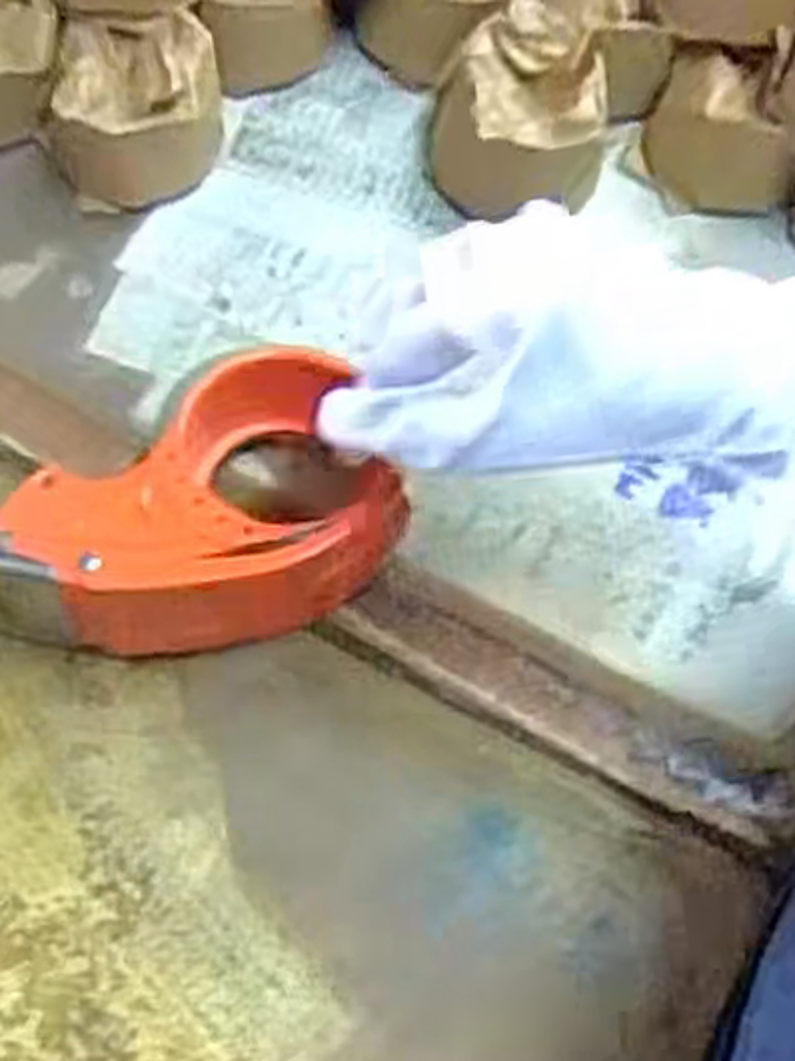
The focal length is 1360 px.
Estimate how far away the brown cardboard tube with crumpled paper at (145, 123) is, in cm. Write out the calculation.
Opposite edges: (134, 18), (134, 213)
Real size ~ 8.4 cm
Size in pixels = 213 - 18 = 195 px
Distance = focal length * real size / size in pixels = 1360 * 8.4 / 195 = 58.6 cm
